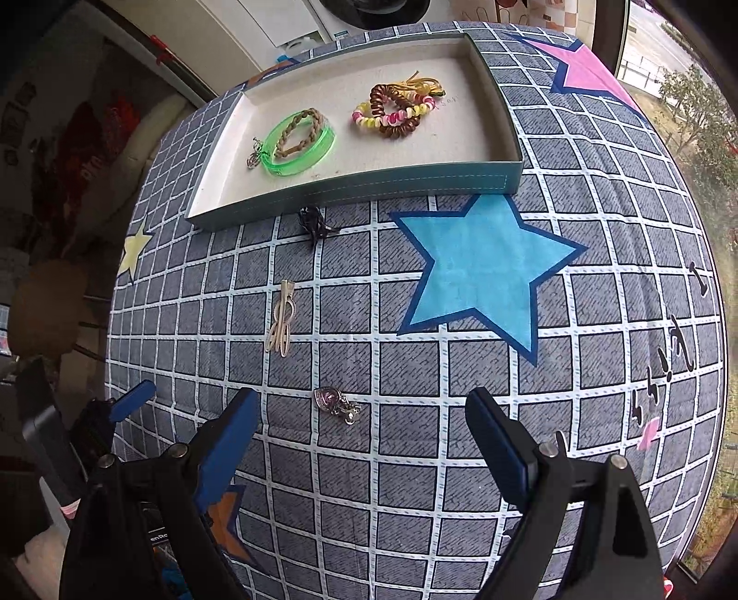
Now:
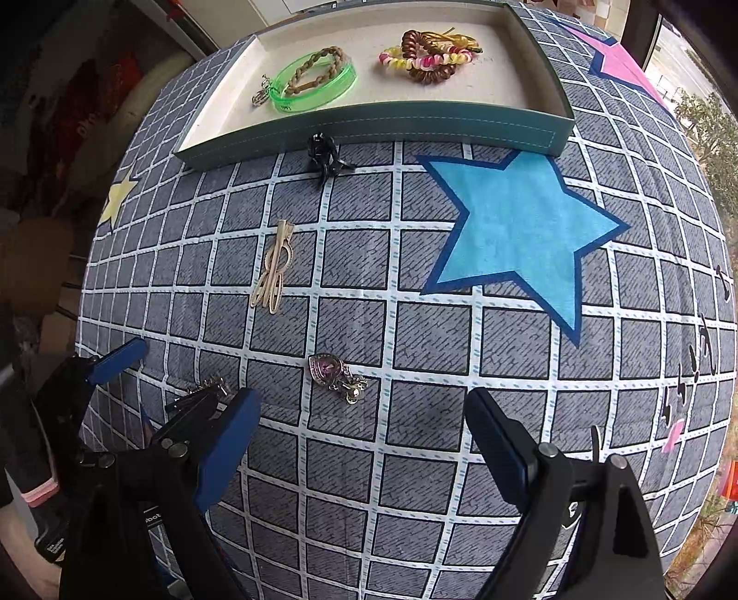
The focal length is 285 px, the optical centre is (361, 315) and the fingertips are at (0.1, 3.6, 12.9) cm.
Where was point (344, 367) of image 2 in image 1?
[342, 396]
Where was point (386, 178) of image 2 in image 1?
[365, 237]
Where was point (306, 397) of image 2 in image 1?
[315, 421]
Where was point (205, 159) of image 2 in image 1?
[213, 223]
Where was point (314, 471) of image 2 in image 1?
[325, 479]
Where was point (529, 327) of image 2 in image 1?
[489, 353]
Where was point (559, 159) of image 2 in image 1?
[516, 195]
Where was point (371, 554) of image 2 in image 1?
[376, 547]
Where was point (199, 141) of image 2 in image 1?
[207, 208]
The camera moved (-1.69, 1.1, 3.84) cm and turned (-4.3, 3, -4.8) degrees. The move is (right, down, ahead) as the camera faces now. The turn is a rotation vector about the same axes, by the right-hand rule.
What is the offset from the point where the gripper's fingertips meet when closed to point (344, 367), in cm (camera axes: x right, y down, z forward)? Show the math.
Same point in image 1: (342, 396)
Lens distortion: small
Corrected for the turn = (342, 396) rotated by (4.3, -3, 4.8) degrees = (322, 371)
Disparity in x = 322 - 344 = -22 px
Pixels from centre = 322 - 361 = -39 px
Depth = (focal length * move right - pixels from centre * move ahead) / disparity = (285 * (-1.69) - (-39) * 3.84) / (-22) = (-481.65 - (-149.76)) / (-22) = -331.89 / (-22) = 15.1 cm
Right of the camera = (x - centre x) * depth / focal length = (344 - 361) * 15.1 / 285 = -0.9 cm
Down from the camera = (y - centre y) * depth / focal length = (367 - 315) * 15.1 / 285 = 2.8 cm
Offset = (right, down, depth) - fingertips = (-0.9, 2.8, 15.1) - (0.1, 3.6, 12.9) = (-1.0, -0.8, 2.2) cm
Between the fingers? no
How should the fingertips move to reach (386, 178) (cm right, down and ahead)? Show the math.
Same point in image 1: (365, 237)
Lens distortion: too large to triangulate
Depth: about 15.4 cm
Right of the camera: about 1.5 cm
Down from the camera: about -8.1 cm
Offset = (right, down, depth) - fingertips = (1.5, -8.1, 15.4) - (0.1, 3.6, 12.9) = (1.4, -11.7, 2.5) cm
Between the fingers? no
